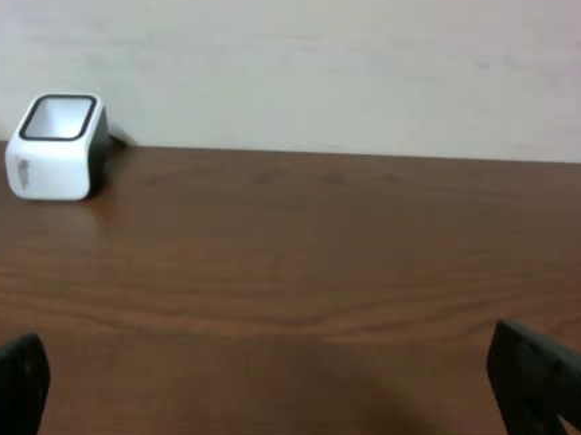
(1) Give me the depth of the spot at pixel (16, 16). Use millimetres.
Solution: 496
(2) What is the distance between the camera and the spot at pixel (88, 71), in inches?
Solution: 21.0
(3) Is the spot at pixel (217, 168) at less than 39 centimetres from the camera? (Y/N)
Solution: N
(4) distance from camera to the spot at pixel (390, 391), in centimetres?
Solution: 29.5
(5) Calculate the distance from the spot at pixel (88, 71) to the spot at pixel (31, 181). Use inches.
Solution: 7.0
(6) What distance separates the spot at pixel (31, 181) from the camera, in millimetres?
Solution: 437
